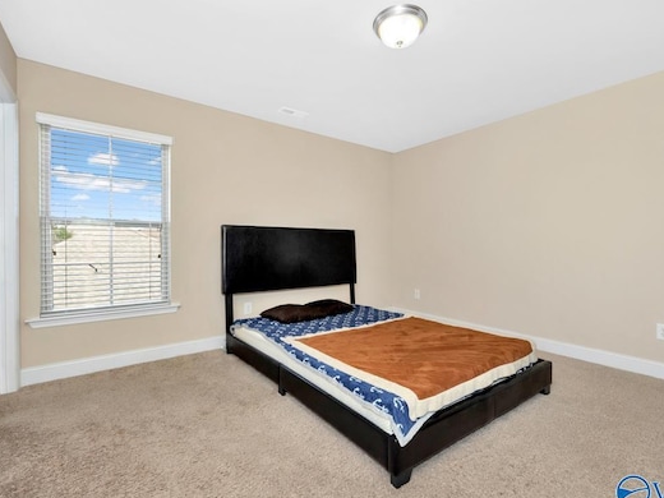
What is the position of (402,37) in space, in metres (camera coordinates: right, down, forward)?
(0.44, -1.30, 2.13)

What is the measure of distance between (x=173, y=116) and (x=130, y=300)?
5.57 ft

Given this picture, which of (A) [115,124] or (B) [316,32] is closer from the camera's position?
(B) [316,32]

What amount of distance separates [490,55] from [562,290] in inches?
87.2

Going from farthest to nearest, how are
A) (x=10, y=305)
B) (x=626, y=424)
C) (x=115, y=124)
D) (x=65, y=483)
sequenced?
(x=115, y=124) > (x=10, y=305) > (x=626, y=424) > (x=65, y=483)

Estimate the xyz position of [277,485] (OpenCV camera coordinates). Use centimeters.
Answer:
(-24, 105, 155)

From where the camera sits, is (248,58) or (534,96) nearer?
(248,58)

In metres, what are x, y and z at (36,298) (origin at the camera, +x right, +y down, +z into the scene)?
(-2.22, 0.37, 2.67)

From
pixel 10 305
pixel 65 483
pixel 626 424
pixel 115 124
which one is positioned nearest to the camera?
pixel 65 483

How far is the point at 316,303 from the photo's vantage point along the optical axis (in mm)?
3658

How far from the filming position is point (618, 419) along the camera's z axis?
6.78 ft

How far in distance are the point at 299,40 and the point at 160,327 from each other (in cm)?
264

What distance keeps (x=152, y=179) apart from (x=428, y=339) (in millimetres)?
2729

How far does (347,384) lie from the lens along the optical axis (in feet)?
6.15

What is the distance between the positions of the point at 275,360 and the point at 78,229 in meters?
1.90

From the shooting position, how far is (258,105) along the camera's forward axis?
341cm

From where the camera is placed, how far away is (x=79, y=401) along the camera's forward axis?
2.35 meters

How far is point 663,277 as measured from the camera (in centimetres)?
268

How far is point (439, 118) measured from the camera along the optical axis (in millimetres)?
3685

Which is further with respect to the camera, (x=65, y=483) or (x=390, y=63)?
(x=390, y=63)

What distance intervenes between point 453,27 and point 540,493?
2.54 m

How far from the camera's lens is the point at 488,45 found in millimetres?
2347

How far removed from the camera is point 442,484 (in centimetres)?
154
